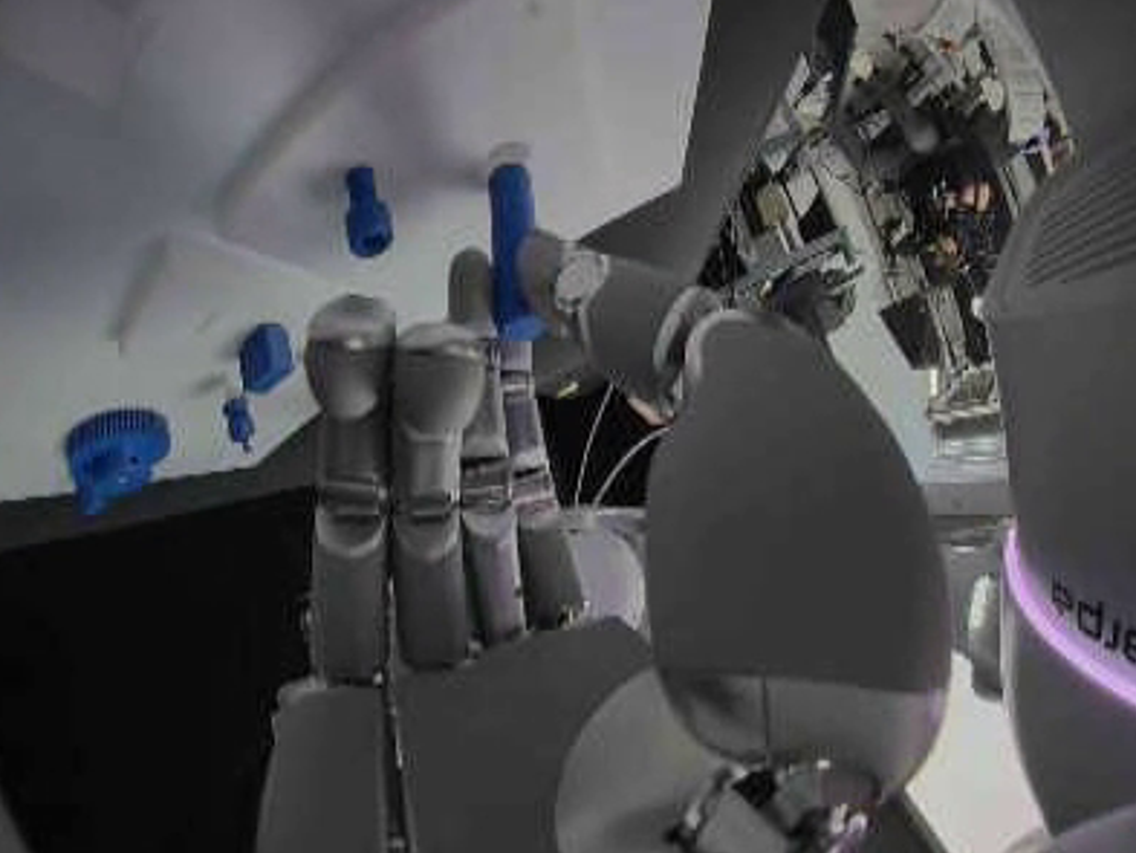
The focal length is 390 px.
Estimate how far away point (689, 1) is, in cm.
10.0
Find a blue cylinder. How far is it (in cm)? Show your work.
Position in the image: (365, 224)
Edge pixels: (368, 166), (368, 255)
Span in the image = 255 − 166 = 89 px
True span ≈ 2.2 cm
Depth = focal length × true span ÷ span in the image = 390 × 2.2 ÷ 89 = 9.6 cm
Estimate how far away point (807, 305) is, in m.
1.31
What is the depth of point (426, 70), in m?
0.08
